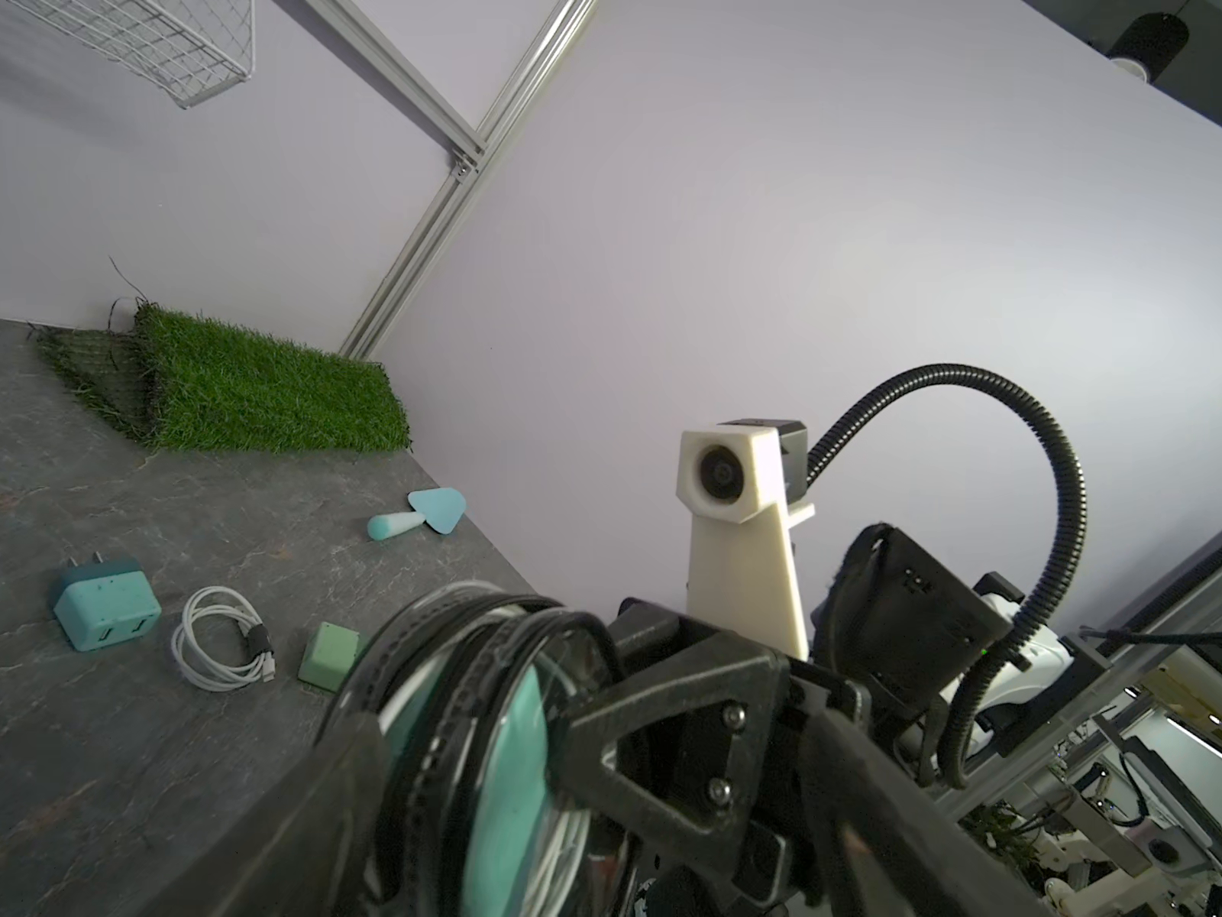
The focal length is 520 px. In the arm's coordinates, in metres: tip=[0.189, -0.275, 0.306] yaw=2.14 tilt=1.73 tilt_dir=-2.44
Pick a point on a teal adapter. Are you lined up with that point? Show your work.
Teal adapter: at (103, 603)
Spot straight below the gripper: (517, 815)
Gap right in the image ≈ -0.178 m
Gap up in the image ≈ 0.209 m
Image right, in the arm's axes = (cos(yaw), sin(yaw)) = (cos(2.14), sin(2.14)) = (-0.539, 0.842)
Image up, in the arm's axes = (-sin(yaw), cos(yaw)) = (-0.842, -0.539)
Move = gap right * image right + gap up * image up = -0.178 * (-0.539, 0.842) + 0.209 * (-0.842, -0.539) = (-0.080, -0.263) m
Target = tip + move = (0.189, -0.275) + (-0.080, -0.263) = (0.109, -0.538) m
Distance to move = sqrt((-0.080)^2 + (-0.263)^2) = 0.275 m
Lined up (within 0.02 m)? 0.275 >= 0.02, so no
